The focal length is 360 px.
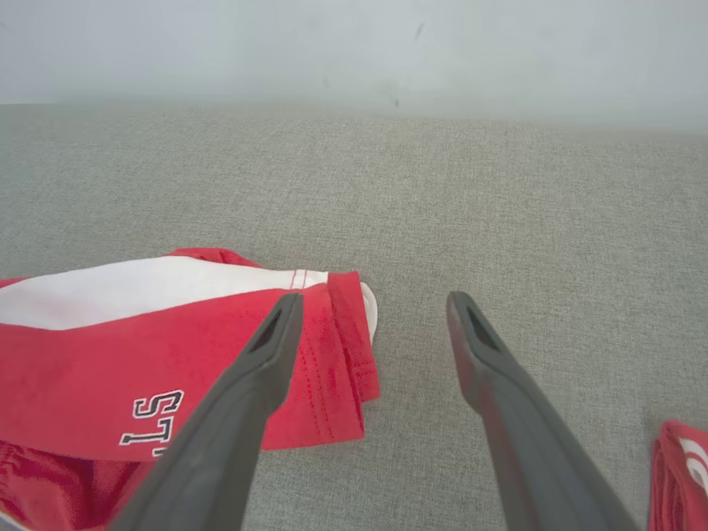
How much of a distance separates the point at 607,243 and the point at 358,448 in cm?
19.3

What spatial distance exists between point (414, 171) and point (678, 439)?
0.707 ft

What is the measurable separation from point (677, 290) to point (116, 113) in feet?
1.582

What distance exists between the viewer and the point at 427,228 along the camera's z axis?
0.235 metres

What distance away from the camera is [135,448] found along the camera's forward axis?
0.515 feet

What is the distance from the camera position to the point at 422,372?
0.628ft

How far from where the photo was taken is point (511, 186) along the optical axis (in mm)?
247

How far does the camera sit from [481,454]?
16.9cm

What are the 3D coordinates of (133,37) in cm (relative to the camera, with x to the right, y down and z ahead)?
(-27.2, -28.1, 45.3)

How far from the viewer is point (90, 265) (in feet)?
0.842

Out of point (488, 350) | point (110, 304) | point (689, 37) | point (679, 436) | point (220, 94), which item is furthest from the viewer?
point (220, 94)

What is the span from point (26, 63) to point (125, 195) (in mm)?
457

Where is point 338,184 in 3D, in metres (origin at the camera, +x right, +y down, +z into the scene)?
(-0.011, -0.060, 0.267)

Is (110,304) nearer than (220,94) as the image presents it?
Yes

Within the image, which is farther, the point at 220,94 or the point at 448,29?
the point at 220,94

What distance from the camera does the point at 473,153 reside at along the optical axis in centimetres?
27.0

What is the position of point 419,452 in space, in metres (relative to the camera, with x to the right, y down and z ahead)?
(0.032, 0.092, 0.174)

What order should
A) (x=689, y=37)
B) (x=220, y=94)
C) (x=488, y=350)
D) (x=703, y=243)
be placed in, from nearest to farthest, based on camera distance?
(x=488, y=350) < (x=703, y=243) < (x=689, y=37) < (x=220, y=94)

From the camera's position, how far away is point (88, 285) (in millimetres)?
190

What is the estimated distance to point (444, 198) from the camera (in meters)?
0.248

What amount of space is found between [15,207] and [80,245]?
0.301 feet

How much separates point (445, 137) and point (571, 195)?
10.7 centimetres

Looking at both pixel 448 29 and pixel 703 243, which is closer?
pixel 703 243
